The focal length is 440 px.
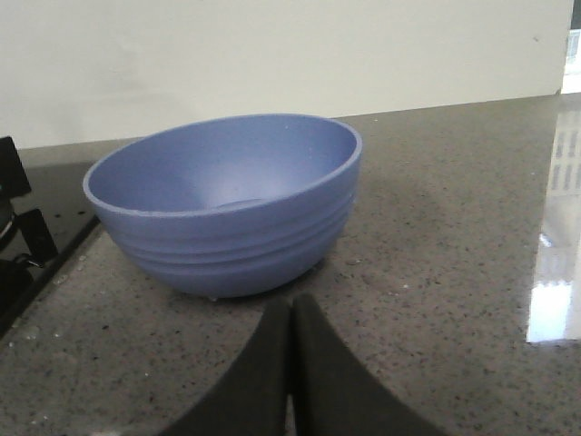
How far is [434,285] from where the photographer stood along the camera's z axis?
0.239 meters

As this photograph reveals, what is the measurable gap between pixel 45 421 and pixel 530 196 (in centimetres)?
31.7

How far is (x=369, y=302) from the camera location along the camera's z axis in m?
0.232

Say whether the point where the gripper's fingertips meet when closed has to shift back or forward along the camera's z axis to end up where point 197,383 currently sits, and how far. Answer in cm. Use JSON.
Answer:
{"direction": "forward", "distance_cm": 8.0}

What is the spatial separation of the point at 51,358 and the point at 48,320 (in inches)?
1.37

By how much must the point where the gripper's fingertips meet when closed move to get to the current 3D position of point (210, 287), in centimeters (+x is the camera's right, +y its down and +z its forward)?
(-4.0, 0.5, 9.1)

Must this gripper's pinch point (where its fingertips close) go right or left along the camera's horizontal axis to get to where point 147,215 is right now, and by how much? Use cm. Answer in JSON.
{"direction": "left", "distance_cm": 6.0}

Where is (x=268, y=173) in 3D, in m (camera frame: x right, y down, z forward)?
(-0.018, -0.024, 0.310)

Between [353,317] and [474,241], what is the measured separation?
10.0 centimetres

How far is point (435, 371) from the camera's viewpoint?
188 millimetres

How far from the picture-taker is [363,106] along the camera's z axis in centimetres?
57.4

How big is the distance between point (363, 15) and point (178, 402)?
47.6 centimetres

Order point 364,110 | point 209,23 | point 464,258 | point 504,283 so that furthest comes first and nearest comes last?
1. point 364,110
2. point 209,23
3. point 464,258
4. point 504,283

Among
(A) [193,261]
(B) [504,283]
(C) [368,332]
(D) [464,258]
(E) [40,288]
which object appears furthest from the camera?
(E) [40,288]

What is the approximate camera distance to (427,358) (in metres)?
0.195

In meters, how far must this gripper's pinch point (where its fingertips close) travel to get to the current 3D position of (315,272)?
0.145

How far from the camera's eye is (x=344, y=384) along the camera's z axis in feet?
0.242

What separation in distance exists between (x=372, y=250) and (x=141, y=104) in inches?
16.02

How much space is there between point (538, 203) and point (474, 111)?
226 mm

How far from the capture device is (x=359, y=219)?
1.026ft

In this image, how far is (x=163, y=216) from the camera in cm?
17.8

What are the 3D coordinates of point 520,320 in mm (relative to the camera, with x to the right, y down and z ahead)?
(106, 52, 210)

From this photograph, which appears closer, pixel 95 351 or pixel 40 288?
pixel 95 351

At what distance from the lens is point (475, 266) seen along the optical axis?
9.83 inches

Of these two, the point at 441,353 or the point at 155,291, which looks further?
the point at 155,291

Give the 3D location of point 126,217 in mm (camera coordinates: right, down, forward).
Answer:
(-70, 4, 187)

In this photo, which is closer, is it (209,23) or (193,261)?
(193,261)
